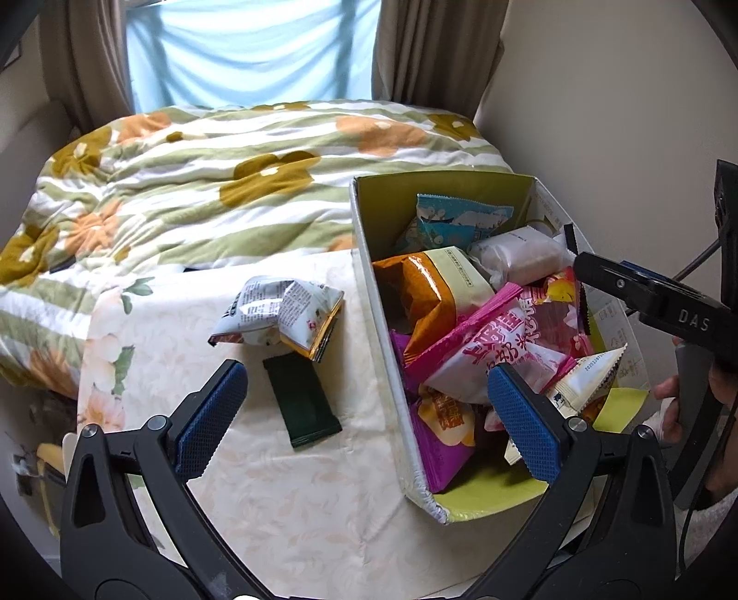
### In terms of depth, which comes first from the camera: the dark green flat packet near (302, 400) or the snack-filled box near (383, 333)?
(A) the dark green flat packet (B) the snack-filled box
(B)

### The crumpled silver snack bag near (277, 319) or the point at (587, 184): which one is farther away from the camera?
(A) the crumpled silver snack bag near (277, 319) (B) the point at (587, 184)
(B)

### The point at (599, 163) — depth?
(A) 59.4 centimetres (B) 35.7 centimetres (C) 21.4 centimetres (D) 12.9 centimetres
(A)

### Would you say the point at (459, 280) sits under 9 centimetres away from the camera?
(A) Yes (B) No
(B)

### Estimate how far from the lens the floral cloth near (286, 508) is.
(A) 19.8 centimetres (B) 9.8 centimetres (C) 6.9 centimetres (D) 13.9 centimetres
(A)

